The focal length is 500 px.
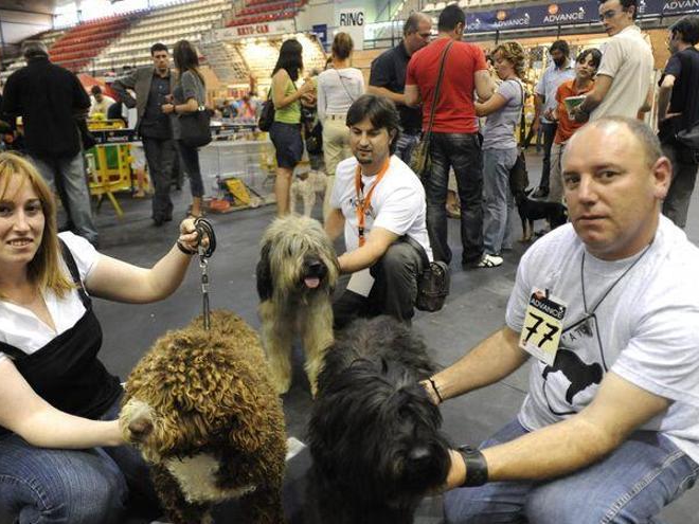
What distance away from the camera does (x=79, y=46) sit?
1074 inches

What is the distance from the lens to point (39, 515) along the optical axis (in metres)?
1.52

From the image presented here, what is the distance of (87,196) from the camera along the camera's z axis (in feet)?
16.7

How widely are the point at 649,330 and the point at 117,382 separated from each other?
1.96m

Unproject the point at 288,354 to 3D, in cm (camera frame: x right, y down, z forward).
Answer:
(-35, 52, 278)

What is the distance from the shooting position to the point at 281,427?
1632mm

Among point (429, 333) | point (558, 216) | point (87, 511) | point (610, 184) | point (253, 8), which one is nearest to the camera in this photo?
point (610, 184)

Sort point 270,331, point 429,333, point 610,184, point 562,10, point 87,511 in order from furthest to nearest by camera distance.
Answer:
point 562,10
point 429,333
point 270,331
point 87,511
point 610,184

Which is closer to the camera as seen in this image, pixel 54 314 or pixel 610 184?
pixel 610 184

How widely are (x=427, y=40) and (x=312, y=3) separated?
18.7m

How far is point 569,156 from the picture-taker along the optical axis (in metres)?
1.39

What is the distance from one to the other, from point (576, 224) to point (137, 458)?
5.92ft

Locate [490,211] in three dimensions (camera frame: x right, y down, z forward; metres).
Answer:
(1.34, -0.48, 4.80)

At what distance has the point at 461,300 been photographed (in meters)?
4.02

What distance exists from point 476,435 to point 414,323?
1250 mm

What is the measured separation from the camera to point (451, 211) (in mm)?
6402

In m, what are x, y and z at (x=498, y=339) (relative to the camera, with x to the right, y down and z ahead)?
(0.53, 0.27, 1.79)

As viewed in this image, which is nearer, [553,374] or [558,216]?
[553,374]

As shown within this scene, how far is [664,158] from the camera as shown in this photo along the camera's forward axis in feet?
4.42

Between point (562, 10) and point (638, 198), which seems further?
point (562, 10)

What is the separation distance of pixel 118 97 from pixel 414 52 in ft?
23.8

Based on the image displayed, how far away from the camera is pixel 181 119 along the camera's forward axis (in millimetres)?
5667

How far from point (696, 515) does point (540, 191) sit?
5097 millimetres
